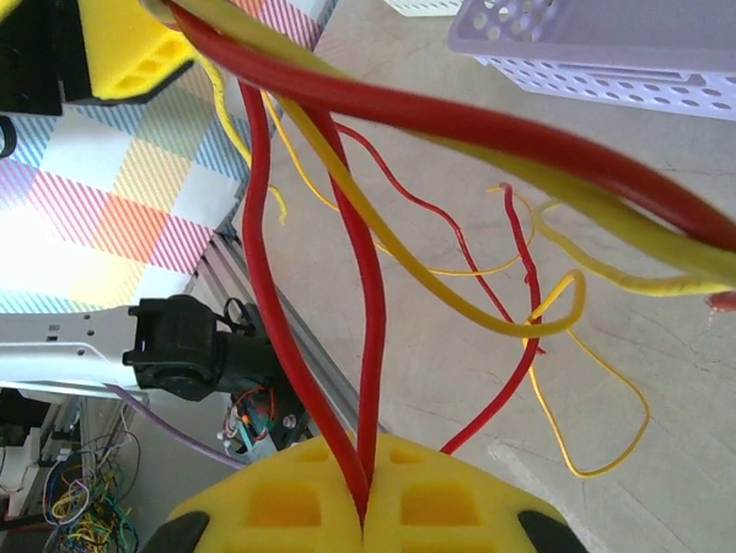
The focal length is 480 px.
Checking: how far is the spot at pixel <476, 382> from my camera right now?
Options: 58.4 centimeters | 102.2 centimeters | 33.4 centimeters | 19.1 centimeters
33.4 centimeters
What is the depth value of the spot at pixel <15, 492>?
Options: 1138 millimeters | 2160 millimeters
1138 millimeters
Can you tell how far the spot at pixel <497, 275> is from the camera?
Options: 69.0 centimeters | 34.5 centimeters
34.5 centimeters
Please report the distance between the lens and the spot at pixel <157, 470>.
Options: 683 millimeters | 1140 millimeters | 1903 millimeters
683 millimeters
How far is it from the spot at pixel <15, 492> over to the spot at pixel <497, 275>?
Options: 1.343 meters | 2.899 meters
1.343 meters
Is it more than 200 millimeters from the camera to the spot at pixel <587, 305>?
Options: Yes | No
Yes
